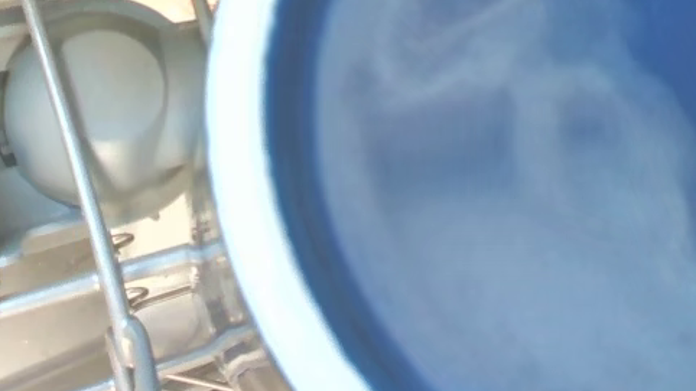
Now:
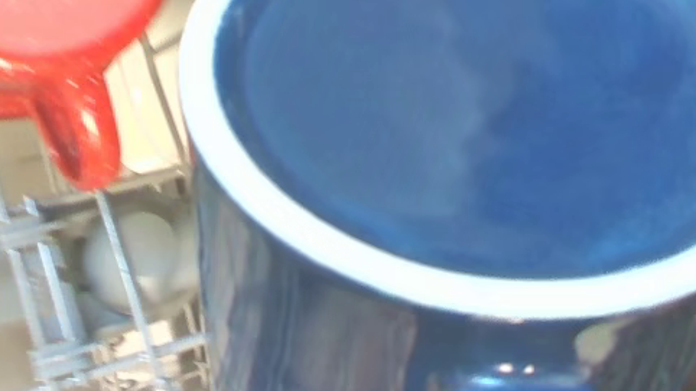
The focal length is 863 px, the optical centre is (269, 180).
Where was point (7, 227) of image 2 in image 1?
out of view
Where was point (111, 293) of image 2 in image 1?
[49, 168]
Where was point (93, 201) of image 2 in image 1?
[17, 7]
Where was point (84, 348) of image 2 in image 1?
out of view
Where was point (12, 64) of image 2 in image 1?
out of view
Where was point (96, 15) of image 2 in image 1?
out of view
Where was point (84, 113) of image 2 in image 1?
out of view
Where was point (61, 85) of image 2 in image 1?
out of view
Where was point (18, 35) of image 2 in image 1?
out of view
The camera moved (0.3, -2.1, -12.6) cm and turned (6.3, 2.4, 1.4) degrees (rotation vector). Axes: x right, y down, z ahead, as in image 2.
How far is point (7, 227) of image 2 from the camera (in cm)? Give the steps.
In image 1: out of view, so can't triangulate
Depth ≈ 27.6 cm
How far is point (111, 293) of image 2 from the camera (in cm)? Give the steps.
In image 1: (49, 168)
Lens distortion: small
Corrected for the turn = (49, 168) rotated by (-6.3, -2.4, -1.4) degrees = (10, 270)
Parallax in x = 10 − 111 = -101 px
Pixels from centre = 10 − 269 = -259 px
Depth = (focal length × move right − pixels from centre × move ahead) / parallax = (863 × 0.3 − (-259) × (-12.6)) / (-101) = (258.9 − 3263.4) / (-101) = -3004.5 / (-101) = 29.7 cm
